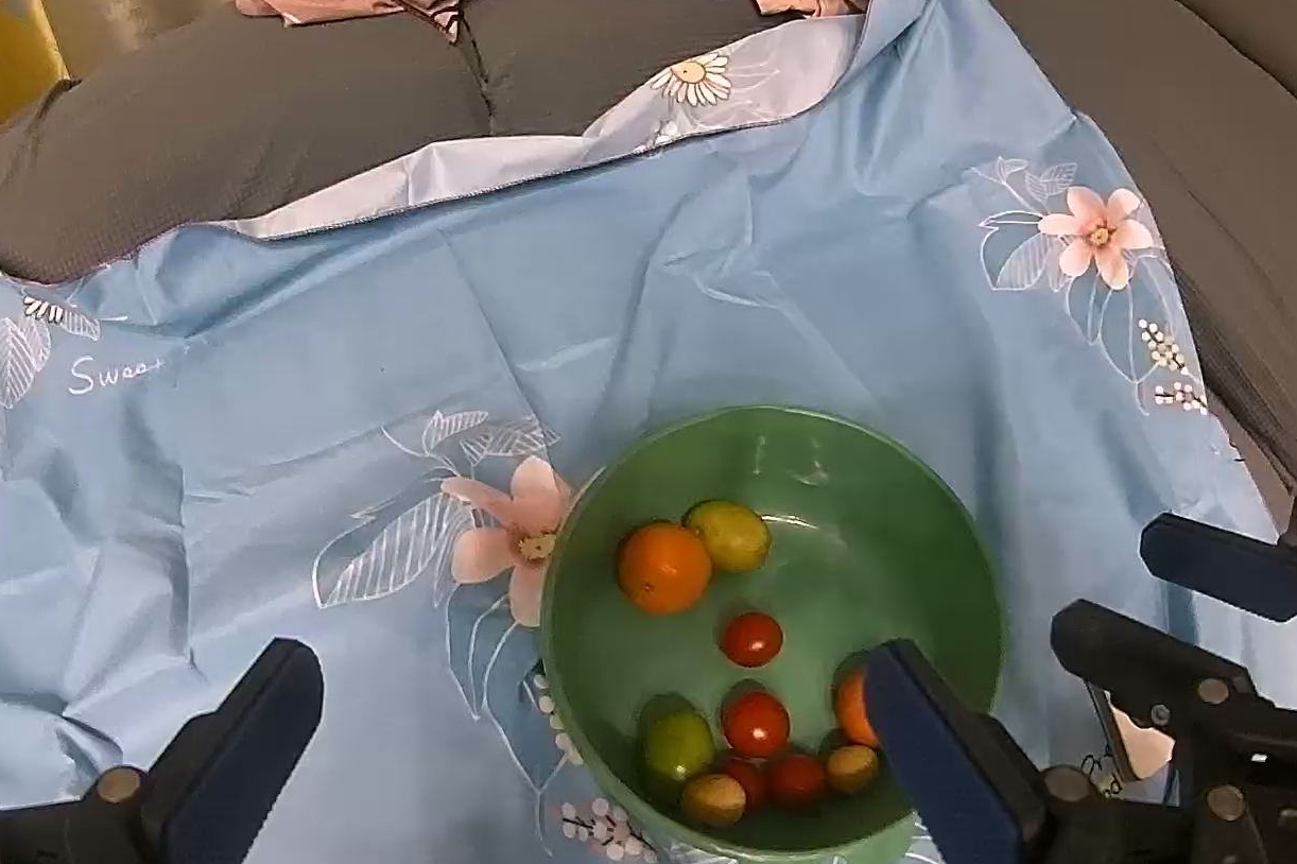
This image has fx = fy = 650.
Prompt: Determine whether the big orange seen at (660, 564) is narrower than 9 cm.
Response: Yes.

Prompt: Distance between the green fruit seen at (678, 741) and the yellow-green fruit seen at (737, 539) please
(in centimeters)
Response: 10.5 cm.

Prompt: Which is closer: the green bowl, the green fruit seen at (678, 741)?
Response: The green fruit.

Prompt: Now find how far the yellowish fruit seen at (854, 765) is from the green bowl seen at (878, 554). (in centimeters)
Response: 11.5 cm.

Prompt: depth from camera for the big orange seen at (660, 564)
(in centimeters)
Response: 30.4 cm.

Prompt: Identify whichever of the yellow-green fruit seen at (737, 539) and the yellowish fruit seen at (854, 765) lies farther from the camera.
Response: The yellow-green fruit.

